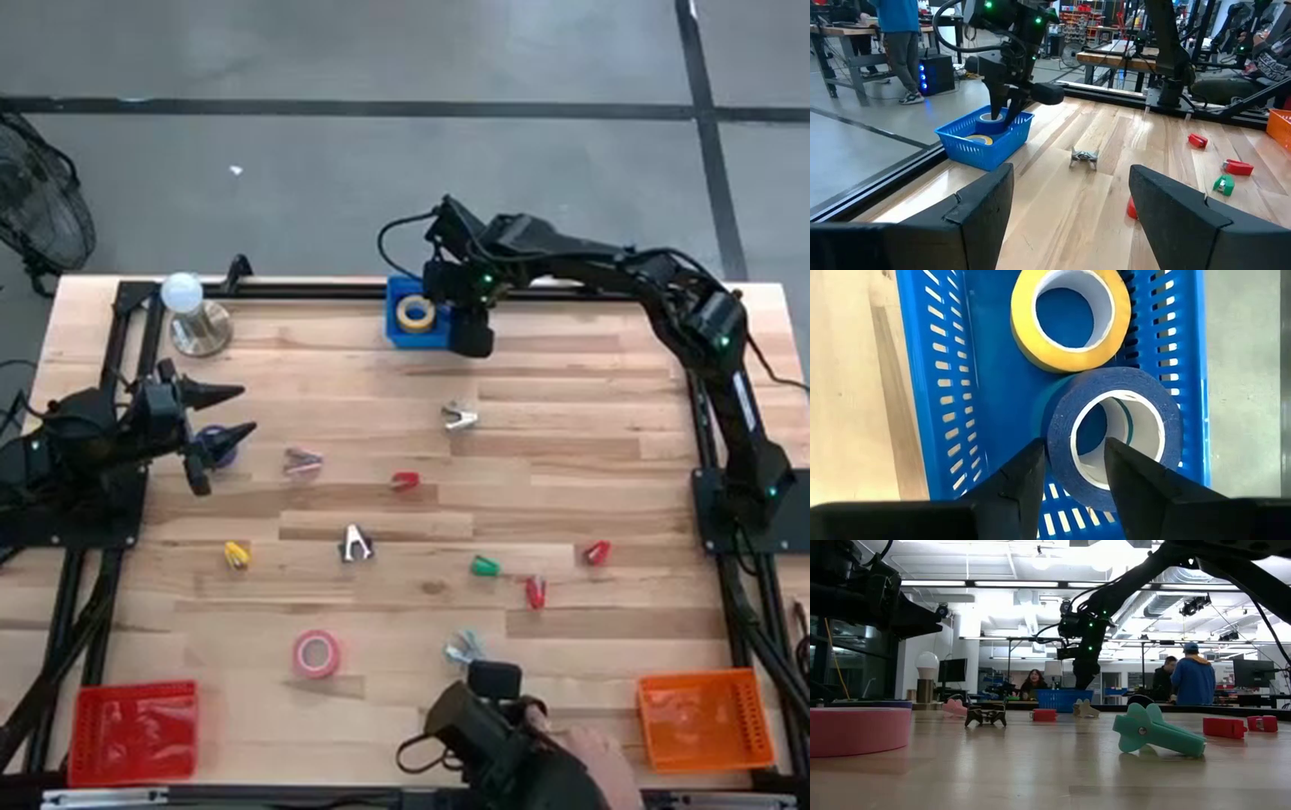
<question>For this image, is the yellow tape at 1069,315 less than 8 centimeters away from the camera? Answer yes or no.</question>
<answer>no</answer>
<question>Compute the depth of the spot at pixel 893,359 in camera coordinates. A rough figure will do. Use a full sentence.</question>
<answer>The camera sees the spot at pixel 893,359 at a depth of 13 centimeters.</answer>
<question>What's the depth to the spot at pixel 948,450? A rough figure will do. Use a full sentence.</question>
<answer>The spot at pixel 948,450 sits 9 centimeters from the camera.</answer>
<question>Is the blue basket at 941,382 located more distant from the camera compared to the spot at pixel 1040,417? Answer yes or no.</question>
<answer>no</answer>
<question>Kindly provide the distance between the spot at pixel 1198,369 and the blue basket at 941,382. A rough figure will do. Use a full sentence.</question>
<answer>The distance separating the spot at pixel 1198,369 and the blue basket at 941,382 is roughly 10 centimeters.</answer>
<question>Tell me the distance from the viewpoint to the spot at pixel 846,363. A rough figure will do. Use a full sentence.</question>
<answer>The scene depth at the spot at pixel 846,363 is 12 centimeters.</answer>
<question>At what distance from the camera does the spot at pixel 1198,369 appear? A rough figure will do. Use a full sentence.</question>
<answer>The camera's distance to the spot at pixel 1198,369 comes out to 10 centimeters.</answer>
